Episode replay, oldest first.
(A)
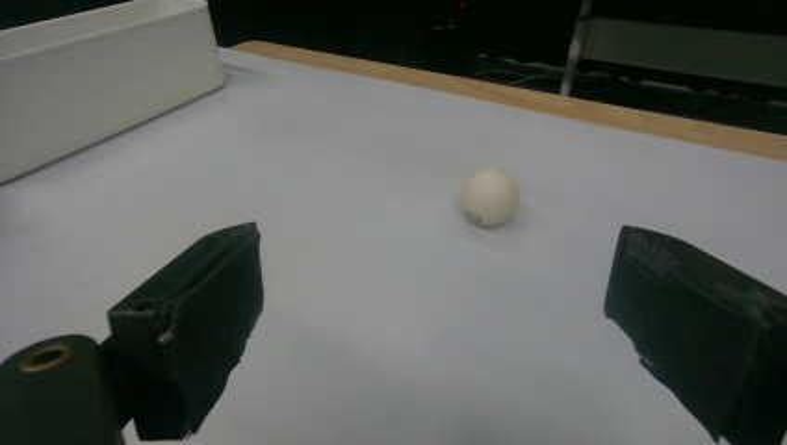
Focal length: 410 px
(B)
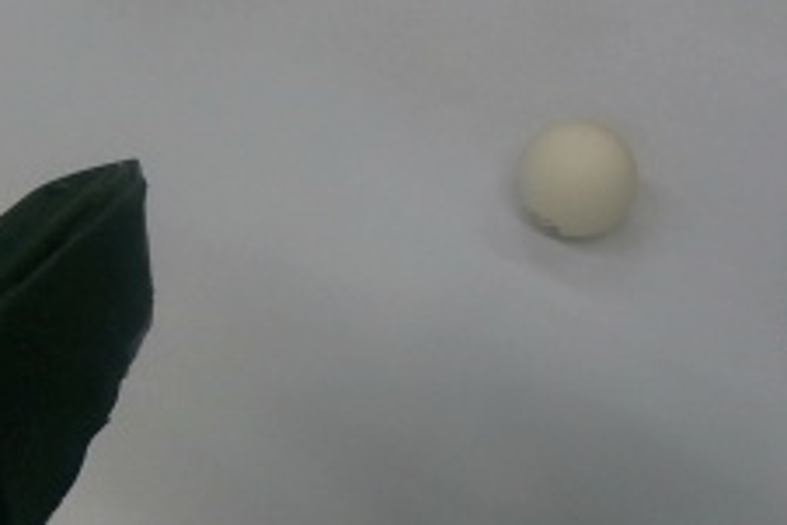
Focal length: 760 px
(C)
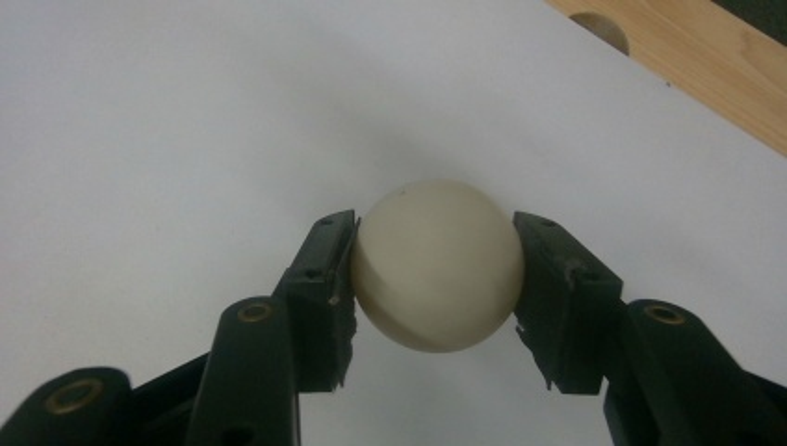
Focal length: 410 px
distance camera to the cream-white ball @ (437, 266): 8.3 cm
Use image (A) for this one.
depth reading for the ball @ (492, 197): 27.0 cm
